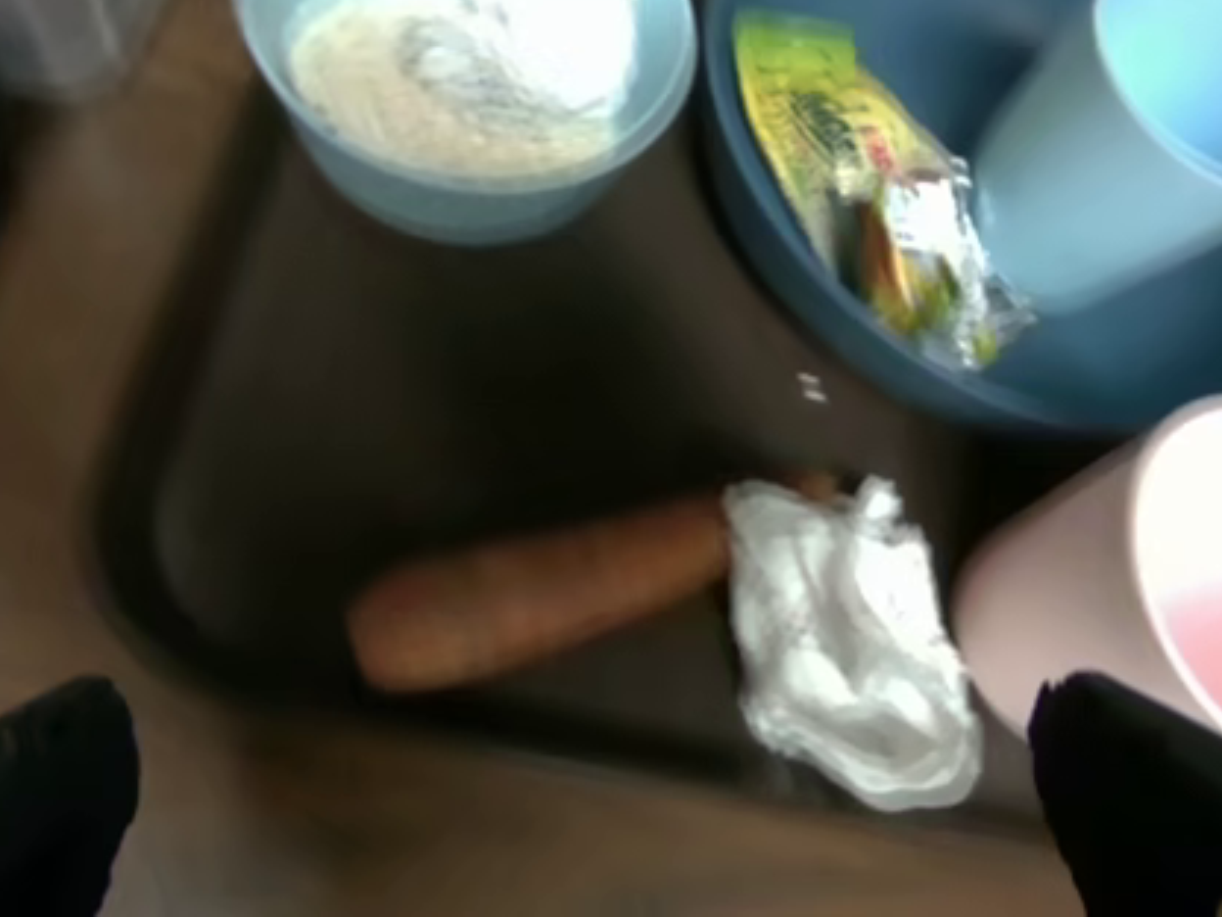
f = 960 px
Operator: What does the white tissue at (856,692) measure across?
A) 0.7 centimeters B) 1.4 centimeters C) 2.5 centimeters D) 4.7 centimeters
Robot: D
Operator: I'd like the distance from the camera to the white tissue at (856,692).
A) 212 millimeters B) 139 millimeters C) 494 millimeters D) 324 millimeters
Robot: A
